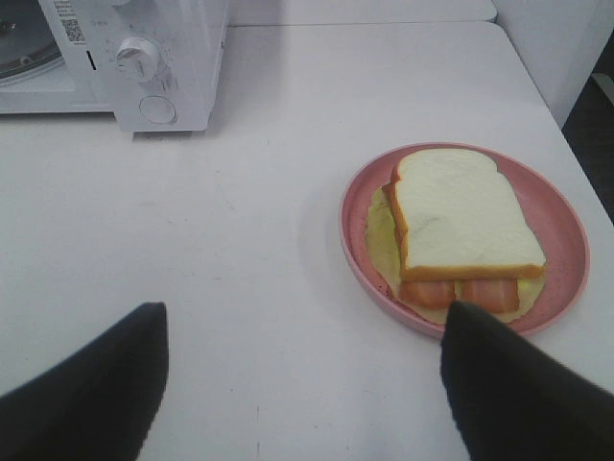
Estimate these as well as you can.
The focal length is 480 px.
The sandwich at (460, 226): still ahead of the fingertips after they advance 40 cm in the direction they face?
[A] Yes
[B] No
B

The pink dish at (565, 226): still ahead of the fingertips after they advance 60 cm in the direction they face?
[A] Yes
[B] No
B

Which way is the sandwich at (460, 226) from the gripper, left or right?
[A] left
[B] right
B

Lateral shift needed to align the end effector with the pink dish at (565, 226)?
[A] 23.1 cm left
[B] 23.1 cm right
B

